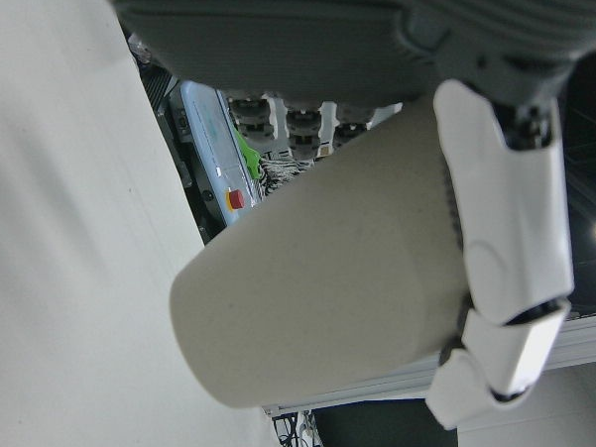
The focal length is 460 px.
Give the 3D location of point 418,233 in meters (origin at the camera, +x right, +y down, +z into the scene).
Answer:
(0.027, 0.002, 0.102)

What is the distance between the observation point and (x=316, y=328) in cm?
11.5

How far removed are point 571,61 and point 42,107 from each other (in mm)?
318

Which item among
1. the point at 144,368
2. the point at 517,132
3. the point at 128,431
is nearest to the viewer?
the point at 517,132

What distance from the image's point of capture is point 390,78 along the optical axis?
0.088m

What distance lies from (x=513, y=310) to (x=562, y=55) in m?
0.043

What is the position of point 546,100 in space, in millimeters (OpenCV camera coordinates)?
(38, -19, 68)

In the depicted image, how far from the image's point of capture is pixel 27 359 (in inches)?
9.71

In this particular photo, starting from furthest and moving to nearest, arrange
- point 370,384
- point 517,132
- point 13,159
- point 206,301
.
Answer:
point 370,384 > point 13,159 > point 206,301 > point 517,132

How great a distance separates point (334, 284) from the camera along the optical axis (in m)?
0.111

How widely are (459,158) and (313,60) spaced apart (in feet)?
0.103

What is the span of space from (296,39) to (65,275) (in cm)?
26.8

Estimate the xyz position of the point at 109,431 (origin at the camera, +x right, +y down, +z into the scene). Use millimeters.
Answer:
(-125, 139, 308)

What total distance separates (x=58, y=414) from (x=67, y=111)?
203 millimetres

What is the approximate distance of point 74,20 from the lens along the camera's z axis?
0.364 meters

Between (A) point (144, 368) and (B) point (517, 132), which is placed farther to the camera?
(A) point (144, 368)

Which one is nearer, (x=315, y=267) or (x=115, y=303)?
(x=315, y=267)

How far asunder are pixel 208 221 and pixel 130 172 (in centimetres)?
27.7

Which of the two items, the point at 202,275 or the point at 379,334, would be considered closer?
the point at 379,334

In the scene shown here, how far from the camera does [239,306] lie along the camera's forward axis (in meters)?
0.124

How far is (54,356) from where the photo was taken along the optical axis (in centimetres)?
26.8

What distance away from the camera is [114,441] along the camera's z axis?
311 millimetres

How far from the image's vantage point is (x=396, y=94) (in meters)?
0.094
